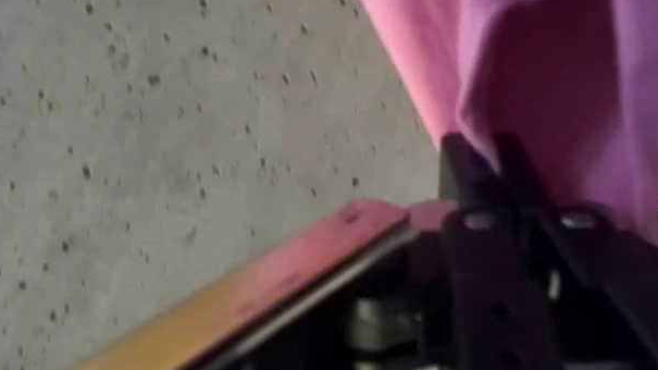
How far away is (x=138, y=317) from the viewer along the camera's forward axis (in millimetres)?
338

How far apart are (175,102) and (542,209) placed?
23.2 centimetres

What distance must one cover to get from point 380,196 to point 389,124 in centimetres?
3.5

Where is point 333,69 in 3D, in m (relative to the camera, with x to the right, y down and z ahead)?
(0.002, -0.055, 0.373)

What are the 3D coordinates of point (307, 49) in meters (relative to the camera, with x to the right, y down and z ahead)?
(-0.010, -0.063, 0.366)

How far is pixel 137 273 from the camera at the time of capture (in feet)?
1.101

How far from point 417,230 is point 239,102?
233mm

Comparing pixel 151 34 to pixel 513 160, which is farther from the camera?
pixel 151 34

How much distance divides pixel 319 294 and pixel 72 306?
0.776 feet

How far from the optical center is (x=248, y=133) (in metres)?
0.355

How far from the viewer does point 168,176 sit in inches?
13.32

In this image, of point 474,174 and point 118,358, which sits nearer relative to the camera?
point 118,358

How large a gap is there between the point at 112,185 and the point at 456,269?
24.2cm

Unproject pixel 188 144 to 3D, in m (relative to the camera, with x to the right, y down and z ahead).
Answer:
(-0.060, -0.018, 0.342)

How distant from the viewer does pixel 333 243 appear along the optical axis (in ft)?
0.402

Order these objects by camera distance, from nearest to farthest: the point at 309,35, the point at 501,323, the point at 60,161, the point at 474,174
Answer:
the point at 501,323 → the point at 474,174 → the point at 60,161 → the point at 309,35

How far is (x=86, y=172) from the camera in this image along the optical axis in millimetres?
323

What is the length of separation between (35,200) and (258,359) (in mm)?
235

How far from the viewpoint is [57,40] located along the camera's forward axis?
1.030 feet

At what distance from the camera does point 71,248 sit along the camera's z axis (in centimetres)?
32.2

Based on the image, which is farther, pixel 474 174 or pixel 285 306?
pixel 474 174

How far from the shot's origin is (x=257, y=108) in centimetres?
35.6

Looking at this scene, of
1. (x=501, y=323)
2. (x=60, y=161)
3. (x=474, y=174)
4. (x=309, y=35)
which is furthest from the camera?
(x=309, y=35)
